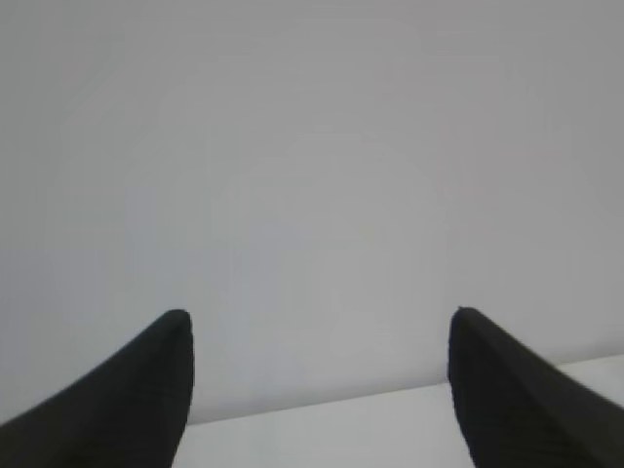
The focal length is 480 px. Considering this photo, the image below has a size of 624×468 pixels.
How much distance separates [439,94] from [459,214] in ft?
0.419

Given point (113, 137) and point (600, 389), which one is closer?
point (113, 137)

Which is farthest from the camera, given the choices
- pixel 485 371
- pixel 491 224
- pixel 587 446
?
pixel 491 224

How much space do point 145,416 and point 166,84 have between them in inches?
13.33

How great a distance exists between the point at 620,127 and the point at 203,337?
45.6cm

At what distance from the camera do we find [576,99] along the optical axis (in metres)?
0.441

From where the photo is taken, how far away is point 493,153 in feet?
1.498

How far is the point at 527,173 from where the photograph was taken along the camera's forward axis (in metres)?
0.472

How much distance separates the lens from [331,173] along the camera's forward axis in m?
0.440

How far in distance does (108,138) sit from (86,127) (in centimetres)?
1.8

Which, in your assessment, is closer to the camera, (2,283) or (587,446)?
(587,446)

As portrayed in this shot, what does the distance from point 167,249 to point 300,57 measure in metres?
0.211

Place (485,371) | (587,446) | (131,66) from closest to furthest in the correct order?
(587,446)
(485,371)
(131,66)

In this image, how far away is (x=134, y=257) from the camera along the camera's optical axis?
44.6 cm

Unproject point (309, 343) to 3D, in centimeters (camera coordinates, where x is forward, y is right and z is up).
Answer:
(51.9, -0.3, -13.6)

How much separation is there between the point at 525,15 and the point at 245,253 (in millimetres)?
319

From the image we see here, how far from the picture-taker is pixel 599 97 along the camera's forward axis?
17.43 inches

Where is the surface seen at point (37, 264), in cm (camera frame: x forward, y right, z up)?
(42.9, -24.3, -4.1)

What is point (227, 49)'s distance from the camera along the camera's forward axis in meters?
0.376

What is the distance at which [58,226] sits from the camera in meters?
0.418

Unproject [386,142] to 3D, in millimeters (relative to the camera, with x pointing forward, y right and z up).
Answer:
(434, 67, 68)

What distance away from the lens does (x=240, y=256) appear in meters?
0.463
